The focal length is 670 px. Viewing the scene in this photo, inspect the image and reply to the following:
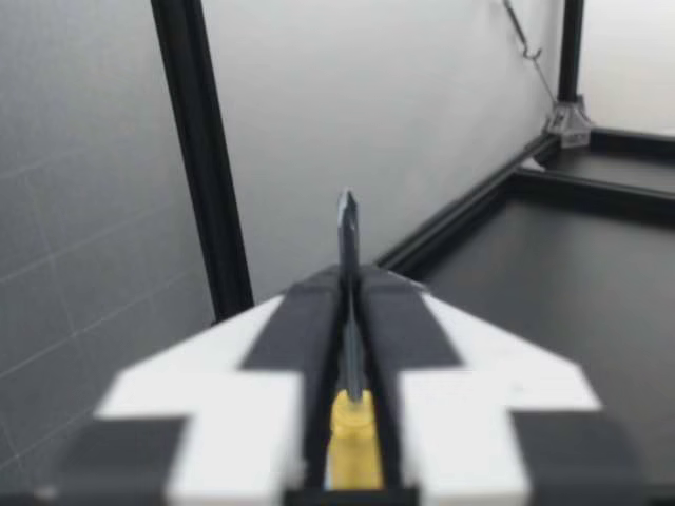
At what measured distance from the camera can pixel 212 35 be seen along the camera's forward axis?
386 millimetres

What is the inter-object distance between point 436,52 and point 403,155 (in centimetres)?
9.4

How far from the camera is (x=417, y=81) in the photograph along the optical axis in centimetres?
56.7

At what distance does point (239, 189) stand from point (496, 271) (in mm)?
242

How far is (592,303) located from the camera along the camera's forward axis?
515 mm

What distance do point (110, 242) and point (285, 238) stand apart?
0.14 meters

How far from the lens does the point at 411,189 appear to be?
603 mm

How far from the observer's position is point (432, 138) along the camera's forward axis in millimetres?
612

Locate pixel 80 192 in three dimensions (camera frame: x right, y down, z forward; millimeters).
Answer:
(-147, -30, 355)

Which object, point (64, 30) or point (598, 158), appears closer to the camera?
point (64, 30)

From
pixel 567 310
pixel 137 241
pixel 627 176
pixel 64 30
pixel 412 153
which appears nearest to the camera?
pixel 64 30

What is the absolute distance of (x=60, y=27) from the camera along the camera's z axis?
323mm

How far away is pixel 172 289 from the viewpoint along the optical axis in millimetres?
422

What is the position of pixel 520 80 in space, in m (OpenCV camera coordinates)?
(0.176, -0.184, 0.732)

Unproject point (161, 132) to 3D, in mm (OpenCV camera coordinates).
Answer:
(-112, -67, 385)

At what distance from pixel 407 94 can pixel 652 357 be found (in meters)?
0.28

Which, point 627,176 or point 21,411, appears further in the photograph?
point 627,176

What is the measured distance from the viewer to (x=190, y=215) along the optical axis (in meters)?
0.42

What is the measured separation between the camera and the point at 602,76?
2.733ft

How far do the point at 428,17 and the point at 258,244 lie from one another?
24.5 centimetres

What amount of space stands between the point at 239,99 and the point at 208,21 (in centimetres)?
5.2

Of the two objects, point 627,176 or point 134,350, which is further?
point 627,176

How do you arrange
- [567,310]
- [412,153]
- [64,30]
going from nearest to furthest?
[64,30]
[567,310]
[412,153]
